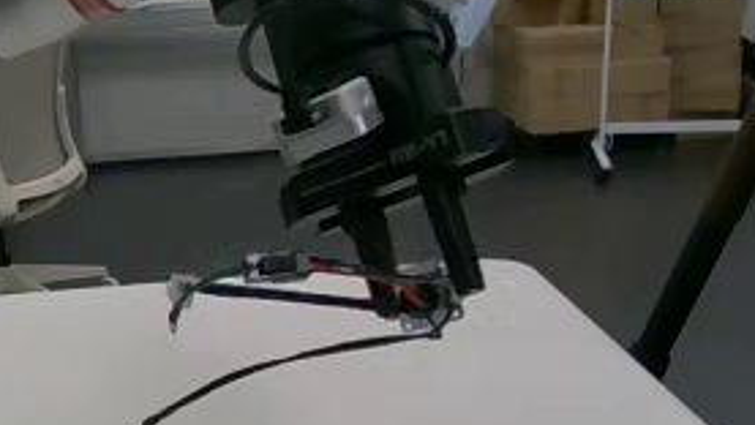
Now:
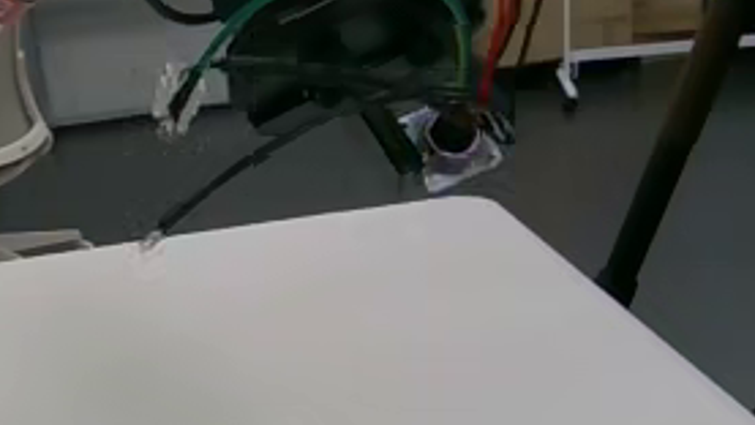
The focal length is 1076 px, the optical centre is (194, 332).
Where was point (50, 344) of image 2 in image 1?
[79, 378]
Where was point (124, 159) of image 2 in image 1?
[154, 199]
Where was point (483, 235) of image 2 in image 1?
[520, 300]
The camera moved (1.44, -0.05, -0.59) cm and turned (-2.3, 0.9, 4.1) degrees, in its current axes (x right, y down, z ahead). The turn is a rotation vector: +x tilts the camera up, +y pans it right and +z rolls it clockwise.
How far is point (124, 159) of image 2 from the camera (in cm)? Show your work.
Same point in image 1: (154, 199)
Lens distortion: small
With the camera's turn undone = (154, 199) rotated by (2.3, -0.9, -4.1) degrees = (126, 159)
Disparity in x = 126 - 124 = 2 px, too small to triangulate
Estimated depth ≈ 472.2 cm
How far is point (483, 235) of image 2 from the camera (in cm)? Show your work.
Same point in image 1: (520, 300)
Lens distortion: small
With the camera's turn undone = (520, 300) rotated by (2.3, -0.9, -4.1) degrees = (498, 234)
Disparity in x = 498 - 483 = 15 px
Pixels from centre = 498 - 194 = 304 px
Depth = (focal length × move right - pixels from centre × move ahead) / disparity = (1076 × 1.44 - 304 × (-0.59)) / 15 = (1549.44 - (-179.36)) / 15 = 1728.8 / 15 = 115.3 cm
